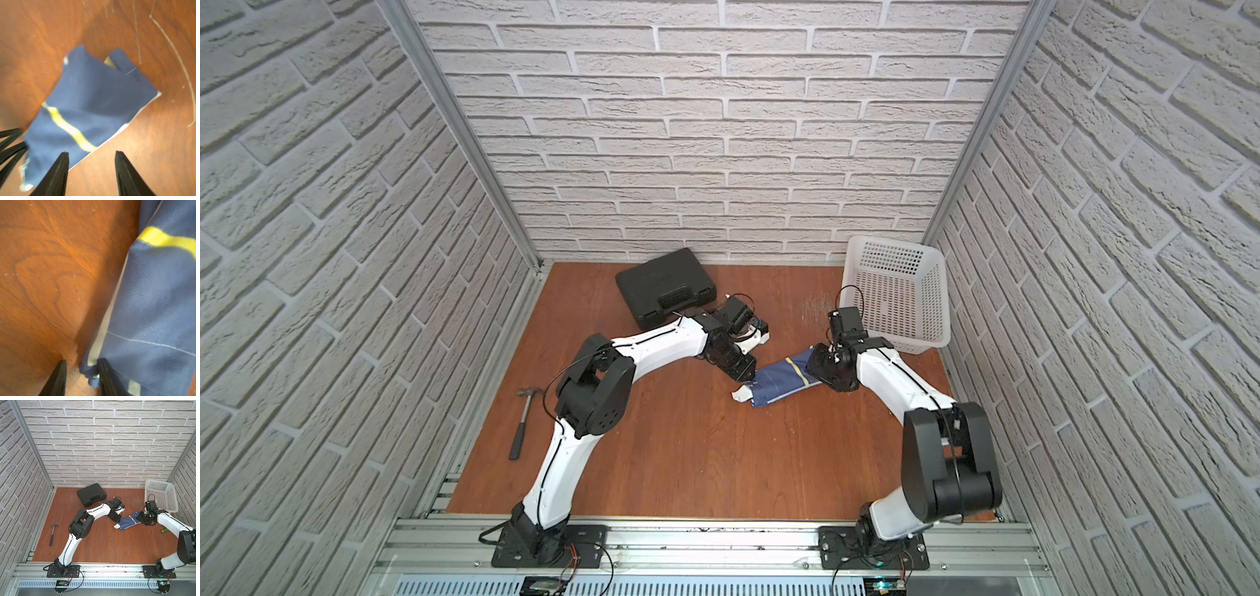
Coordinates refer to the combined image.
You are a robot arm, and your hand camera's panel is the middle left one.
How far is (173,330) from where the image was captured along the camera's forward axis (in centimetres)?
9.6

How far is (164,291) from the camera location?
0.301 feet

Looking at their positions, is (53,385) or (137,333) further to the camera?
(137,333)

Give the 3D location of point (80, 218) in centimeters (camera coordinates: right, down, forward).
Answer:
(-1.5, -6.2, 9.0)

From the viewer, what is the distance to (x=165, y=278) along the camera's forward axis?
0.299 feet

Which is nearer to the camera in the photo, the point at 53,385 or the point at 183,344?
the point at 53,385

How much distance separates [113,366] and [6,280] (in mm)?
106

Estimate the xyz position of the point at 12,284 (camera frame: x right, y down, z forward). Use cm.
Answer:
(-6.6, -1.0, 7.7)

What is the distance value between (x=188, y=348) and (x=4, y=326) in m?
0.152

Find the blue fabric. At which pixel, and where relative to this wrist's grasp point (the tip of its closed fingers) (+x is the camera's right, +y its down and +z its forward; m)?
(167, 301), offset (0.064, -0.049, -0.002)

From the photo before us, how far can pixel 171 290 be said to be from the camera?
0.307 feet

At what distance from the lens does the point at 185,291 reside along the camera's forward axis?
96 millimetres

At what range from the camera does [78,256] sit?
92 mm

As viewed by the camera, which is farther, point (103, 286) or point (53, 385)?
point (103, 286)

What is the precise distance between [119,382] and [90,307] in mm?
55

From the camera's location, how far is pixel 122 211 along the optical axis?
10.1 centimetres

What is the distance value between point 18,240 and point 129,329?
0.107m

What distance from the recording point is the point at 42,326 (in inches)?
3.40
